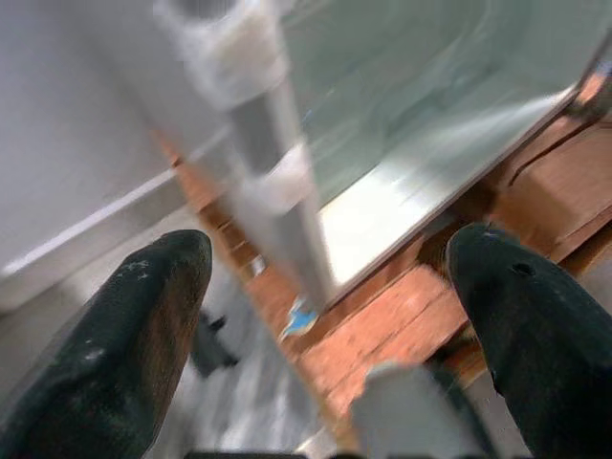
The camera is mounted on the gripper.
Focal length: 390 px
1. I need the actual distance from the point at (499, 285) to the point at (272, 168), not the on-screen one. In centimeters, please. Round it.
Just about 13 centimetres.
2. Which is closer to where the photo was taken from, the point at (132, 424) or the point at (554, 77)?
The point at (132, 424) is nearer.
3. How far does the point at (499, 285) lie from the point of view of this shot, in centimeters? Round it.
8 centimetres from the camera.
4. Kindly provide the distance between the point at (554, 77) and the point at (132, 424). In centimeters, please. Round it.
Somewhere around 55 centimetres.
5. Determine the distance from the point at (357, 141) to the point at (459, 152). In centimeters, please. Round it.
Approximately 12 centimetres.
